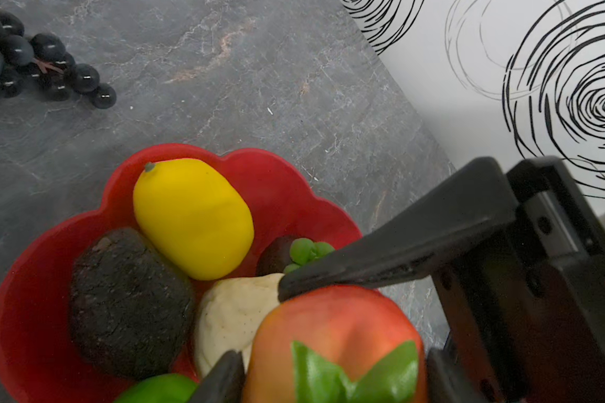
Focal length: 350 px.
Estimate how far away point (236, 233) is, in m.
0.228
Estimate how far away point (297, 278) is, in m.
0.107
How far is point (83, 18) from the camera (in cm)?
30.5
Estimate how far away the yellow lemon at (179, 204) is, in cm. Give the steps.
Actual size ≈ 8.0 cm
Endpoints: (141, 173), (244, 257)
Apparent size = √((244 − 141)² + (257 − 173)²) = 133 px
Depth = focal length × actual size / apparent size = 350 × 8.0 / 133 = 21.1 cm
